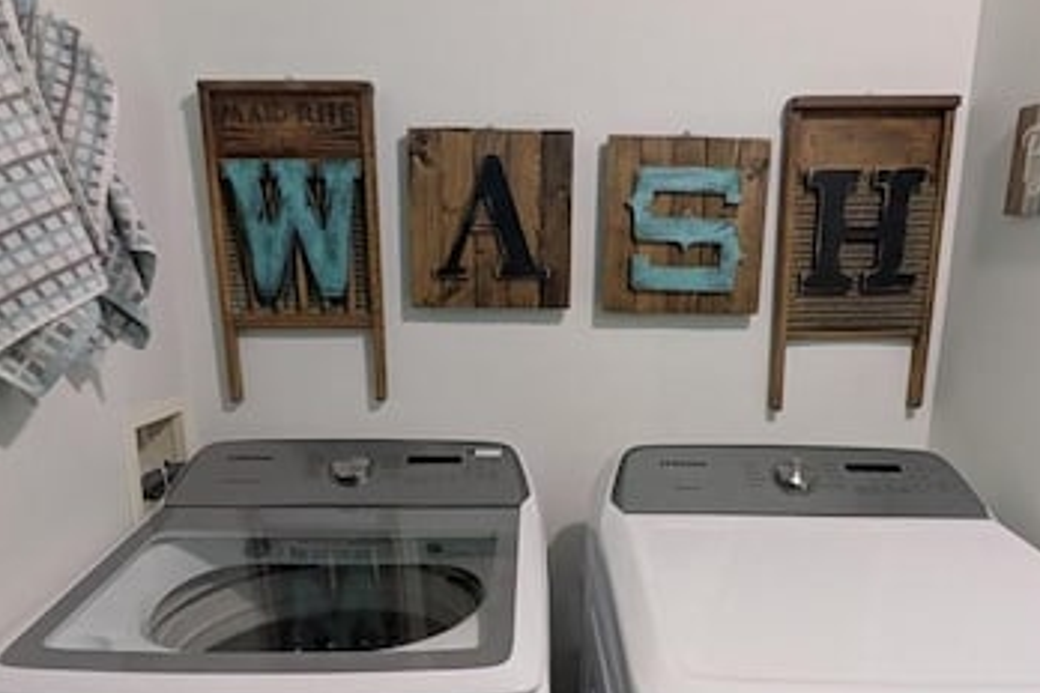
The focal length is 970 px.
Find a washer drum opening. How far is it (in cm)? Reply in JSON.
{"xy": [312, 607], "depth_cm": 147.9}
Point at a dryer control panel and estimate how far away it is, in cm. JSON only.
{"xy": [793, 482], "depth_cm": 153.4}
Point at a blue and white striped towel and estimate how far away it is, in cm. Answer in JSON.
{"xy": [31, 183], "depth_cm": 110.9}
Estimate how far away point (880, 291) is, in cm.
173.0
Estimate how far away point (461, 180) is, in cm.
166.7
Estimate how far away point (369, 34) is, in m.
1.65
